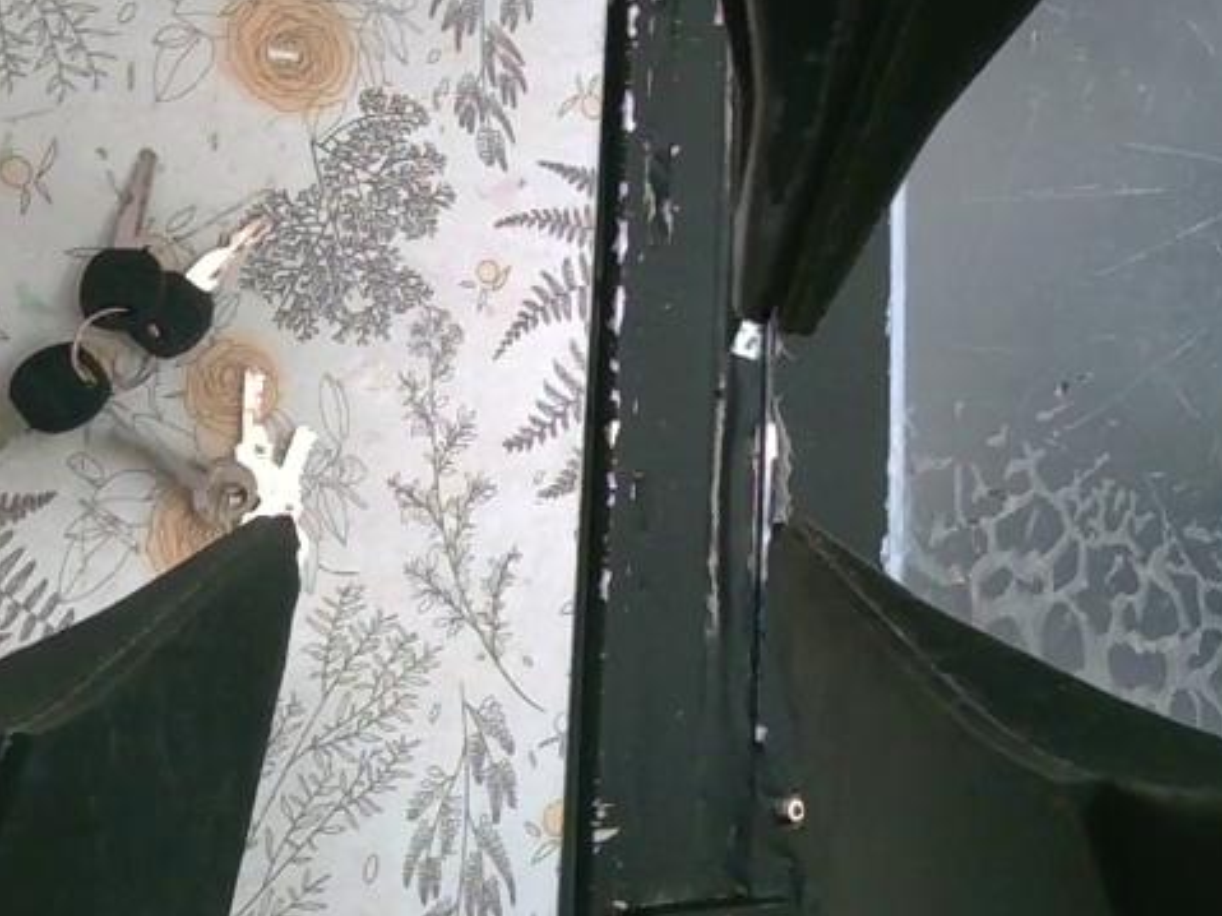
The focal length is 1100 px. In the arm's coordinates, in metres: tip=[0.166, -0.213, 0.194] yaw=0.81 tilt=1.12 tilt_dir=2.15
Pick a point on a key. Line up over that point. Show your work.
Key: pixel (59, 381)
Where the gripper would land: (266, 580)
Error right in the image ≈ -0.059 m
Error up in the image ≈ 0.050 m
Image right, in the arm's axes = (cos(yaw), sin(yaw)) = (cos(0.81), sin(0.81)) = (0.689, 0.724)
Image up, in the arm's axes = (-sin(yaw), cos(yaw)) = (-0.724, 0.689)
Move = error right · image right + error up · image up = -0.059 · (0.689, 0.724) + 0.050 · (-0.724, 0.689) = (-0.077, -0.008) m
New position = tip + move = (0.166, -0.213) + (-0.077, -0.008) = (0.089, -0.221) m
Length of the move = √((-0.077)² + (-0.008)²) = 0.077 m
Lined up already (within 0.02 m)? 0.077 ≥ 0.02, so no
